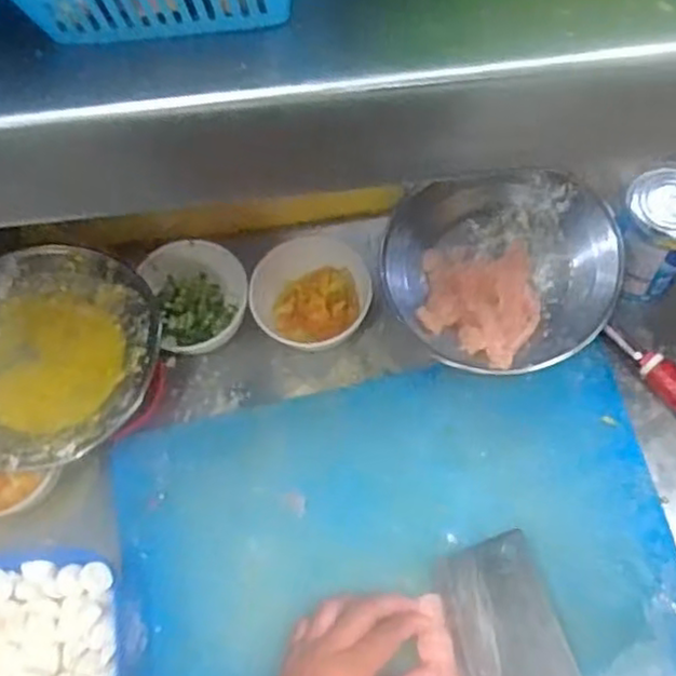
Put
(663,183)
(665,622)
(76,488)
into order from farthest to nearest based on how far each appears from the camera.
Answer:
(76,488) > (663,183) > (665,622)

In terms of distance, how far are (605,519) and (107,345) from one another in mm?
452

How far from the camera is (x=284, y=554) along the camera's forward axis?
0.611 m

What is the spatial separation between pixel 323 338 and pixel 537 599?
0.293m

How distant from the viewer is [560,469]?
1.989 ft

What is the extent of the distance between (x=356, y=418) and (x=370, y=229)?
219 millimetres

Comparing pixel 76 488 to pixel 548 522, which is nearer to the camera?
pixel 548 522

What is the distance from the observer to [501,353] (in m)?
0.602

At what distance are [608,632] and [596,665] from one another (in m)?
0.028

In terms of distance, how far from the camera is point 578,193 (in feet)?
2.167

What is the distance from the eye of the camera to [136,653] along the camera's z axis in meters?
0.584

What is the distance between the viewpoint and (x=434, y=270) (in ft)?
2.159

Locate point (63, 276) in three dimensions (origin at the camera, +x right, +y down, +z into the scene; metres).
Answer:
(-0.244, -0.052, 0.688)

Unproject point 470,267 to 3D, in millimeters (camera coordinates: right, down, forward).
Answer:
(117, -61, 656)

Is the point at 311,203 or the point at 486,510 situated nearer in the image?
the point at 486,510

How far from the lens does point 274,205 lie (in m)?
0.805

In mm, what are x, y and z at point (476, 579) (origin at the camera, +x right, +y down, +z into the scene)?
(107, 185, 551)

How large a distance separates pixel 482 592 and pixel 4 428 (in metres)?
0.419

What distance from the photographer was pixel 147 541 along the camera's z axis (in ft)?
2.052

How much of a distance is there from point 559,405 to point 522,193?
19.4 cm

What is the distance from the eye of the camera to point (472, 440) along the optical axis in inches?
24.64

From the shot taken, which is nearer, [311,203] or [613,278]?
[613,278]

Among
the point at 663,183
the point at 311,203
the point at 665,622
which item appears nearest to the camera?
the point at 665,622
